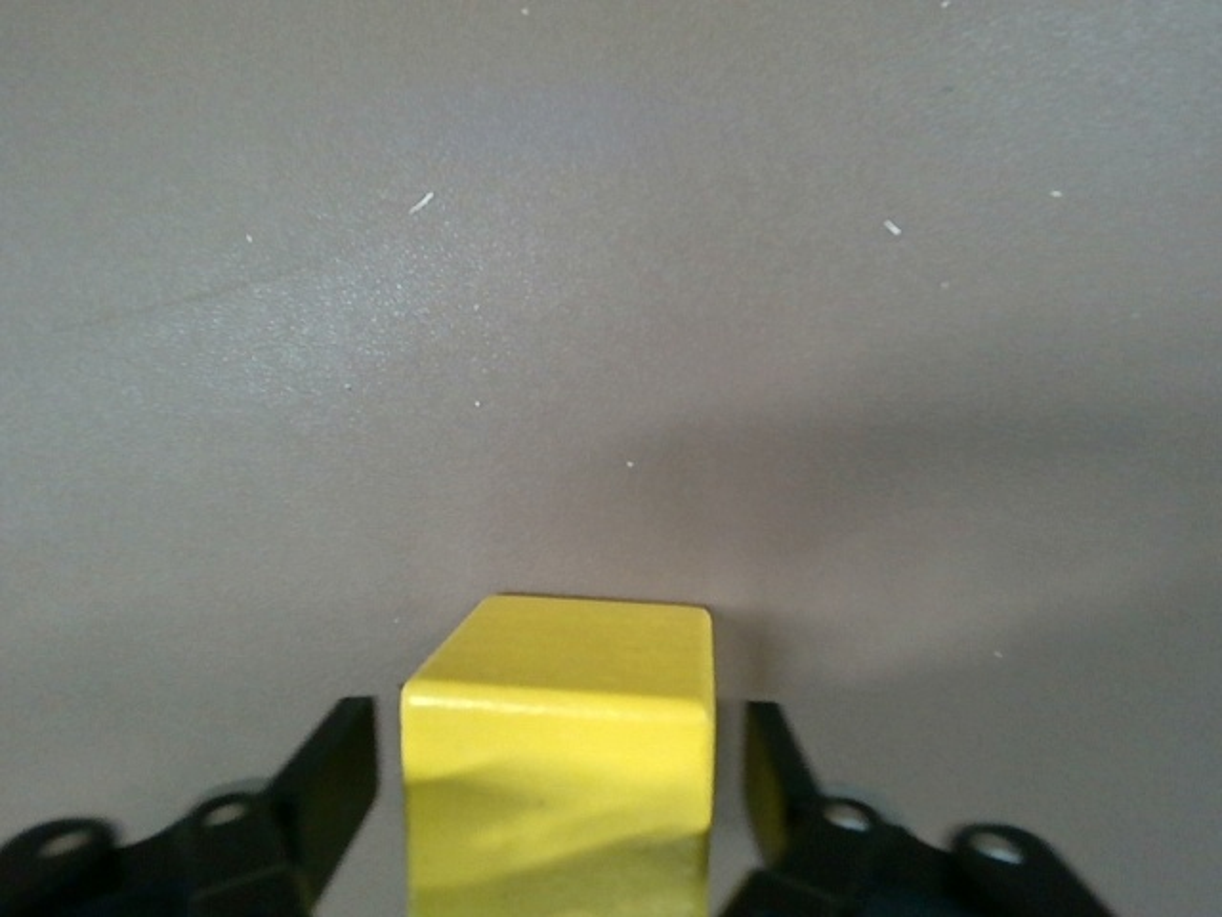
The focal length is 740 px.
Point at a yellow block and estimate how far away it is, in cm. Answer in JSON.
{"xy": [558, 721], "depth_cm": 11.0}
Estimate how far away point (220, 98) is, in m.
0.15
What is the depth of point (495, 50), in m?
0.15
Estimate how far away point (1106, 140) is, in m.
0.14
